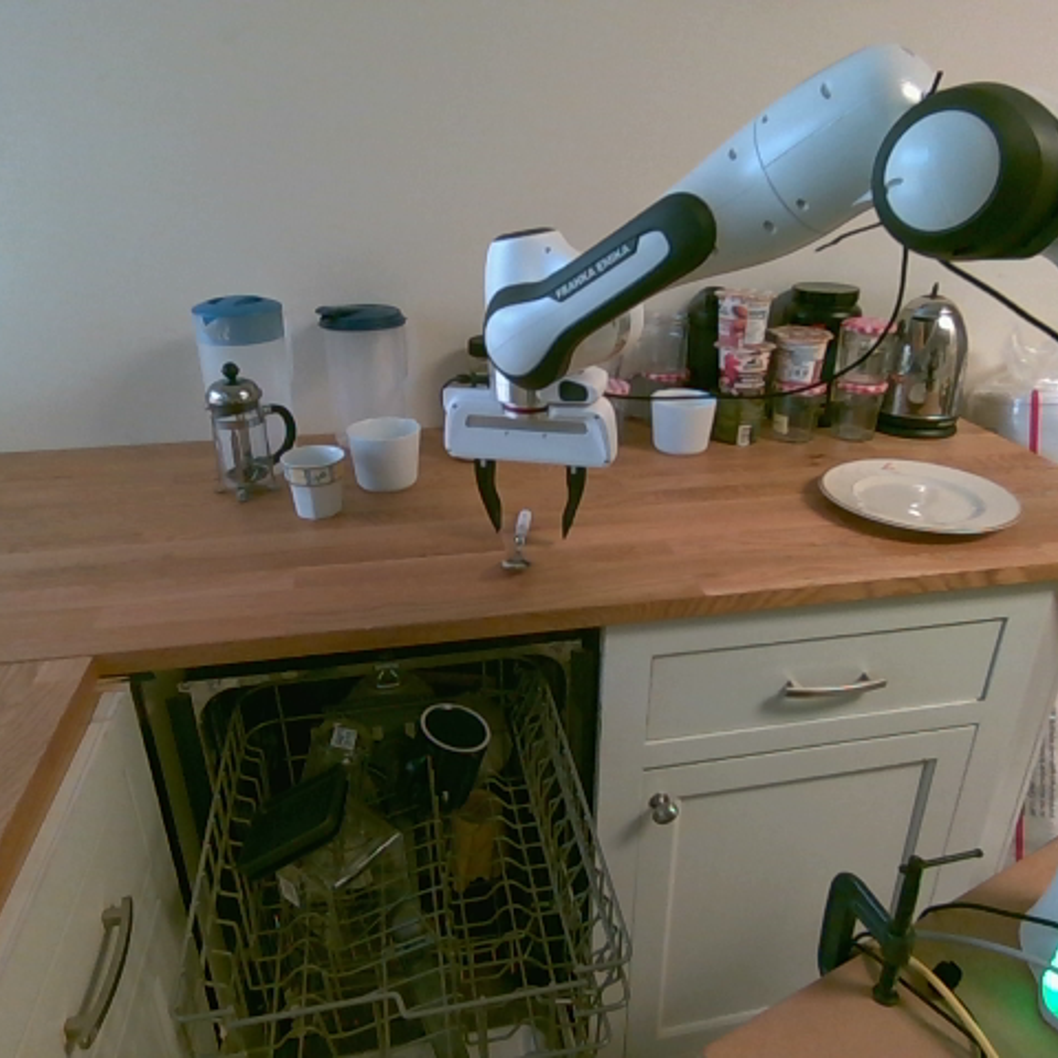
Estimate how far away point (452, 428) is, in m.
1.024
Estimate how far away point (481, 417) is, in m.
1.011
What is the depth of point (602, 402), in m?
0.978
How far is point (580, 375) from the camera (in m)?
0.963
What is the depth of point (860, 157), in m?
0.631
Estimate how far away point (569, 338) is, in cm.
78.5
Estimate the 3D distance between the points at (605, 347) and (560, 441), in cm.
15.9
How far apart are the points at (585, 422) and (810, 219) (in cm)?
35.4
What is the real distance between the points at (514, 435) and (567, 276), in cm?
27.0
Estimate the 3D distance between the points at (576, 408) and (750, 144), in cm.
34.6
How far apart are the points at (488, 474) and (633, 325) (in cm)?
26.4
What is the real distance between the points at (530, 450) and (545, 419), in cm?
4.2
